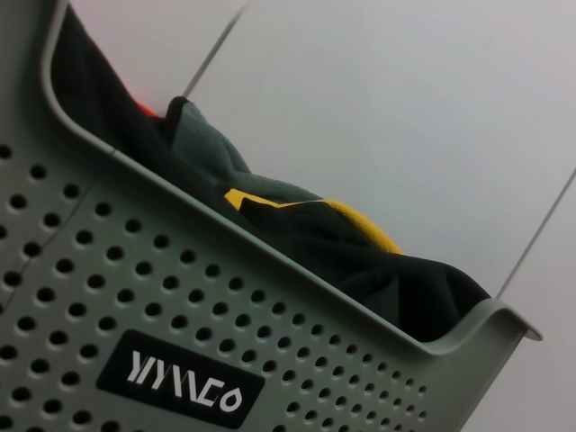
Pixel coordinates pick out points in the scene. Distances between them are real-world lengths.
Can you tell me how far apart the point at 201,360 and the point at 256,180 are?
0.243 m

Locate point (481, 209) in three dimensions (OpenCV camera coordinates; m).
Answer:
(0.207, -0.010, 0.573)

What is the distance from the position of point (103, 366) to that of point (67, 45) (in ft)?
0.310

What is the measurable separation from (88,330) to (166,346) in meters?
0.025

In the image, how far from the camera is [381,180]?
0.511 meters

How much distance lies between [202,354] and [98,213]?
5.8 cm

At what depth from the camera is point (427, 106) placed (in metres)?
0.516

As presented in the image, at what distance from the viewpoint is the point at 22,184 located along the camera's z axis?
0.494 feet

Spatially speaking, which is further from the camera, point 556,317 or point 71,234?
point 556,317

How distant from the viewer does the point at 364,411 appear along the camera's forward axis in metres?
0.225

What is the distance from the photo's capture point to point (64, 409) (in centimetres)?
16.7

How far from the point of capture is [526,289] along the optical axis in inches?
24.65

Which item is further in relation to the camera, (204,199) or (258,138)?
(258,138)

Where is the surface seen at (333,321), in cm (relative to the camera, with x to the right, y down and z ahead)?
(1.9, 3.8, 20.4)

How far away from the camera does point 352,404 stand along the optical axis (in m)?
0.220

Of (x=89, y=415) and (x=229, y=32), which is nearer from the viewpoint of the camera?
(x=89, y=415)

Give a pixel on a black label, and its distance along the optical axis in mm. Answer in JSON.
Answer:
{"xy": [181, 382], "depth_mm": 181}

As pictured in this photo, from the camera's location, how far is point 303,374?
20.4 centimetres

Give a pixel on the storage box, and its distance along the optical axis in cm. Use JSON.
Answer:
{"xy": [136, 298], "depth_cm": 16.9}
